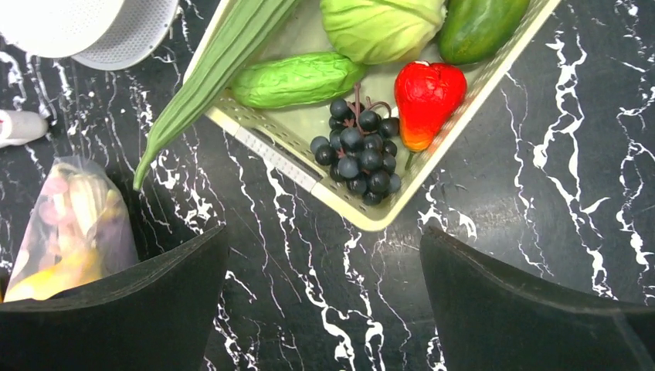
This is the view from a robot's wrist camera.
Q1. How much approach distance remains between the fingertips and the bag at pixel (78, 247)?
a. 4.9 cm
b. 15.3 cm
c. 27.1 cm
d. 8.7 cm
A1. d.

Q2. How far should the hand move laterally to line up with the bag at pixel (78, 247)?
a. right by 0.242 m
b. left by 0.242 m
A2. b.

